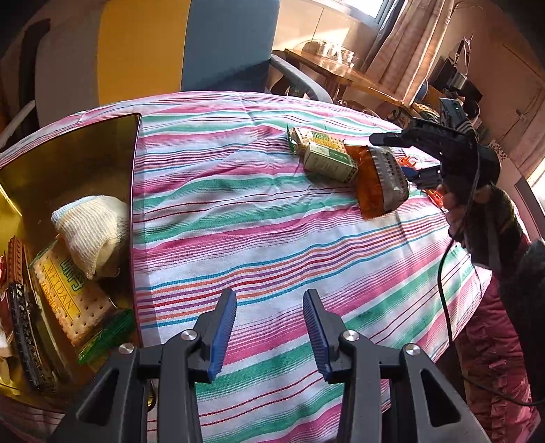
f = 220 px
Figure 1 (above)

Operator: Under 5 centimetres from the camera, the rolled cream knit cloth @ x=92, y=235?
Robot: no
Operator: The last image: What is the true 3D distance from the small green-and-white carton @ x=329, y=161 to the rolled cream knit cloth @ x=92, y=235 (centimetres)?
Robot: 27.1 centimetres
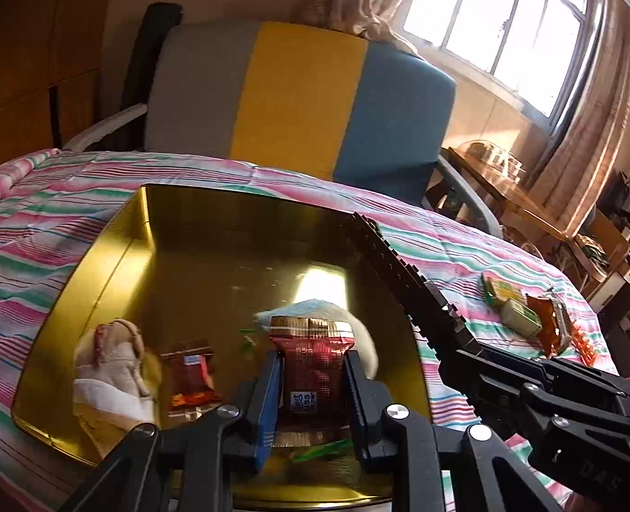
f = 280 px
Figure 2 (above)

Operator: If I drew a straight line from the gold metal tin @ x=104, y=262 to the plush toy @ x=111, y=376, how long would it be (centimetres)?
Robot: 12.6 centimetres
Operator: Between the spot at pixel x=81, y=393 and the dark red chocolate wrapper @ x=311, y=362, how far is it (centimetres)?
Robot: 14.9 centimetres
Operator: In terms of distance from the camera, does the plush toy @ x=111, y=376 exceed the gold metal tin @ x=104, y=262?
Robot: no
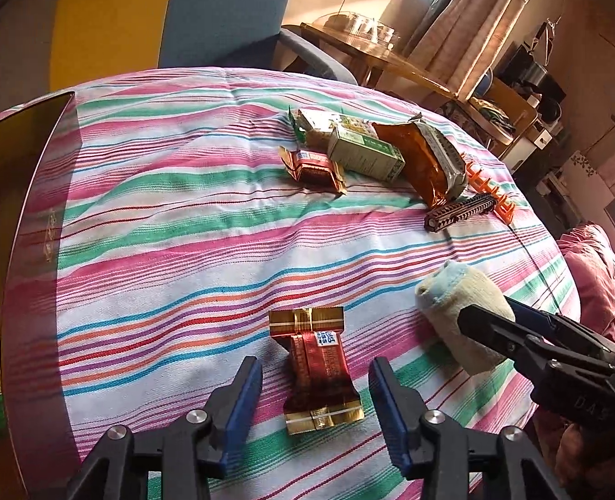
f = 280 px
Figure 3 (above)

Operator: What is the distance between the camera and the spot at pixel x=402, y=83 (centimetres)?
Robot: 120.0 centimetres
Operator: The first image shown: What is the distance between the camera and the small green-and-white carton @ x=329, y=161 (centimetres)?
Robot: 27.3 centimetres
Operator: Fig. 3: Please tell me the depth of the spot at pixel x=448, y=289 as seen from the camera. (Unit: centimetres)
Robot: 15.4 centimetres
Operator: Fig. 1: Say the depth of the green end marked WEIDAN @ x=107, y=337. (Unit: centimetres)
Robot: 9.7 centimetres
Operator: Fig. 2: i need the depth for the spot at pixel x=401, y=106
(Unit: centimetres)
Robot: 86.1 centimetres
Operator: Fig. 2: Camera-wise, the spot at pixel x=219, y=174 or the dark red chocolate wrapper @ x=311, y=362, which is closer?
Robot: the dark red chocolate wrapper @ x=311, y=362
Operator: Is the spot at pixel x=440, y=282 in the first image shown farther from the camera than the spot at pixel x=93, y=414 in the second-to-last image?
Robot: yes
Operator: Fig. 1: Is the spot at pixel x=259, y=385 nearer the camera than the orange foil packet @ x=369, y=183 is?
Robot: yes
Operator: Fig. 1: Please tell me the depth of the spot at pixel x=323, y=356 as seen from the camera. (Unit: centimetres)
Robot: 7.0 centimetres
